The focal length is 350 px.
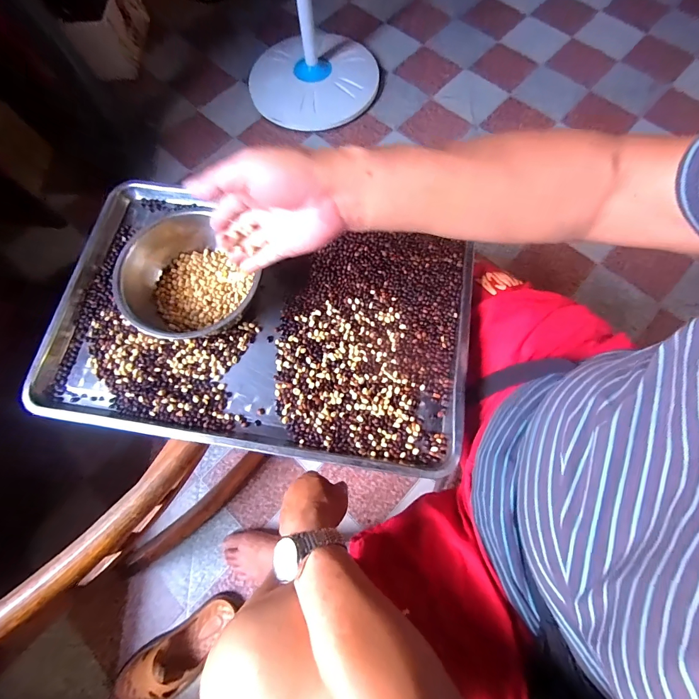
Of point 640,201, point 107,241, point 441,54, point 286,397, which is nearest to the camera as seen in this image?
point 640,201

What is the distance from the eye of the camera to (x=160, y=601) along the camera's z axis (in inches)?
30.28

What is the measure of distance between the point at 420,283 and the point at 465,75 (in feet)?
3.762

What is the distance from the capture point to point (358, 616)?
11.97 inches

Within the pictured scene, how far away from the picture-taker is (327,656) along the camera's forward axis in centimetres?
30.1

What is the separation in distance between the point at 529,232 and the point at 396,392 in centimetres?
25.5

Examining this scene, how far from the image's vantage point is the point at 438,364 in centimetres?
49.2

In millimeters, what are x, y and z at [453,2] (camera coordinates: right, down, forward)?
(407, -1365, 1380)

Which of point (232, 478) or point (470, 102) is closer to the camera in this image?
point (232, 478)

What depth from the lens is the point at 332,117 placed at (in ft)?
3.835

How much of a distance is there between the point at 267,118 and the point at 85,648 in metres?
1.502

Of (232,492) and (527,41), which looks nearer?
(232,492)

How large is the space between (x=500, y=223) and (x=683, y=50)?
1656 mm

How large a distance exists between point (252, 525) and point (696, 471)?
0.807 metres

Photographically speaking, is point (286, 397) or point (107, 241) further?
point (107, 241)

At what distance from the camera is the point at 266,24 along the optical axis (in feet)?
4.667

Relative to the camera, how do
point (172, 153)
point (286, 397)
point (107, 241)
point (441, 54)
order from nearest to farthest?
1. point (286, 397)
2. point (107, 241)
3. point (172, 153)
4. point (441, 54)

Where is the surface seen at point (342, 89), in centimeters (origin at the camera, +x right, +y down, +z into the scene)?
(-2.2, -87.0, 117.3)

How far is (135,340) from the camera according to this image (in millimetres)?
502

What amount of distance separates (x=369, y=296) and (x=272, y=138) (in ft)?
3.160

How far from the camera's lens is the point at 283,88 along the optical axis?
1.203m

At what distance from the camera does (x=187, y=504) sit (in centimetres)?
80.8

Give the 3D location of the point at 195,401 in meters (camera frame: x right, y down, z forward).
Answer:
(-0.211, 0.071, 0.480)
